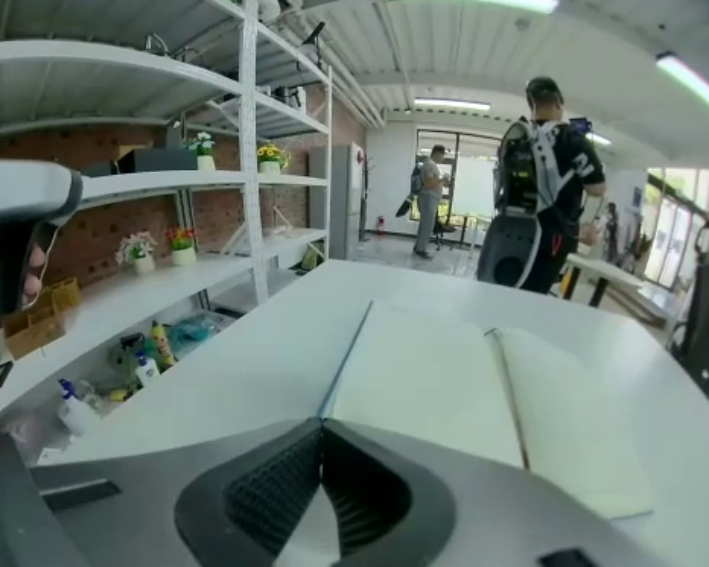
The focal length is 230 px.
* **viewer distance to the notebook at <472, 382>:** 7.7 inches.
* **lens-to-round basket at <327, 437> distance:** No round basket in this image.
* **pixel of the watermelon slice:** Not visible.
